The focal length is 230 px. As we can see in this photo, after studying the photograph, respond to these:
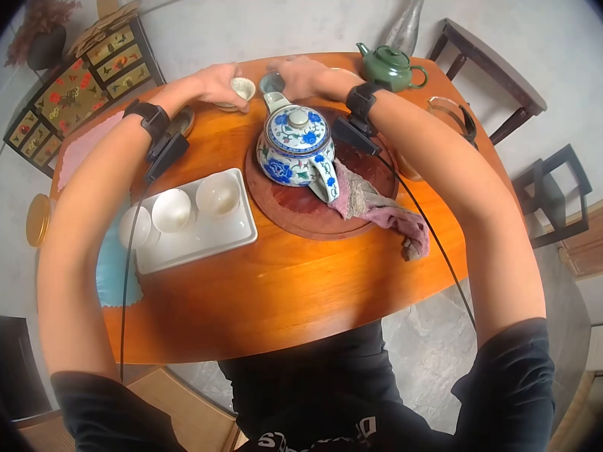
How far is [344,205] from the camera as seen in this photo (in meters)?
0.321

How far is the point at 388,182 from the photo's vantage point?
1.167 feet

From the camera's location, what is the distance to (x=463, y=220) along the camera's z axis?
0.193 meters

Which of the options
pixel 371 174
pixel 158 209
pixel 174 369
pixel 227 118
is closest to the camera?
pixel 158 209

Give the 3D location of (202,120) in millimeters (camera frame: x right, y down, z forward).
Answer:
(-199, -208, 397)

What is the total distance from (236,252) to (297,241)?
9.1cm

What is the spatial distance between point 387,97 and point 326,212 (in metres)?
0.183

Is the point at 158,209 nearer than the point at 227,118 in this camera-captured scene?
Yes

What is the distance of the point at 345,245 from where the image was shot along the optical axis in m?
0.345

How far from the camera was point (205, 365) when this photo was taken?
887 mm

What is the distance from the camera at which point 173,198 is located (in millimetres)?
290

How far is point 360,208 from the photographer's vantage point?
323mm

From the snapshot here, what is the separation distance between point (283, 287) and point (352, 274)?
0.337 feet

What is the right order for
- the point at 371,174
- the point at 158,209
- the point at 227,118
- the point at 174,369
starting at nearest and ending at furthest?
the point at 158,209 → the point at 371,174 → the point at 227,118 → the point at 174,369

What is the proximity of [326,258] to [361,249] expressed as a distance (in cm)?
5.5

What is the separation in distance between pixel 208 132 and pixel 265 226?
21.7 centimetres

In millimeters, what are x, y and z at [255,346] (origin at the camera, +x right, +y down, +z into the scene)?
(-66, 174, 296)

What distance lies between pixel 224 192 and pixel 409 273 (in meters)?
0.312

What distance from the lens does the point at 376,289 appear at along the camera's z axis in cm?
32.8

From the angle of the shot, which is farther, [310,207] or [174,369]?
[174,369]

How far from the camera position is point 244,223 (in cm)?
33.6

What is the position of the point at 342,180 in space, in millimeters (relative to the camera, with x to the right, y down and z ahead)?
(60, -65, 329)
